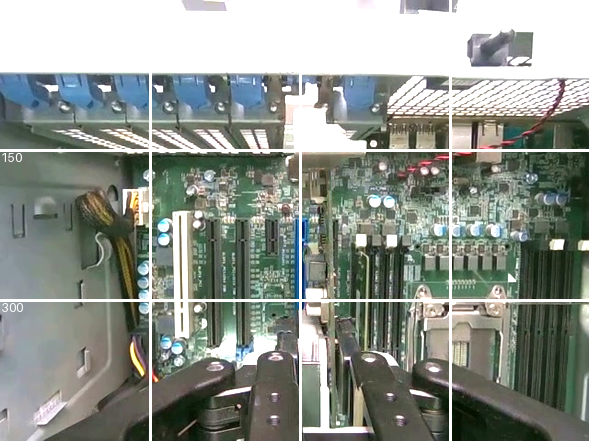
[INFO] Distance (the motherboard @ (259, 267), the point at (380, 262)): 0.08 metres
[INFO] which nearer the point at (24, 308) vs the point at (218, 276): the point at (24, 308)
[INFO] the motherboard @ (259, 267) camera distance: 0.25 metres
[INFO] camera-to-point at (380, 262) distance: 0.25 metres
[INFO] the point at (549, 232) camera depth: 0.26 metres
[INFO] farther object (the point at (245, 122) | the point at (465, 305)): the point at (465, 305)
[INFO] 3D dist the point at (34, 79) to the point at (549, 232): 0.31 metres
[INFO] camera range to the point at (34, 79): 0.13 metres
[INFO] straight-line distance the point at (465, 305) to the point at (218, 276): 0.18 metres
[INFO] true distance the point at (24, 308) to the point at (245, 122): 0.12 metres
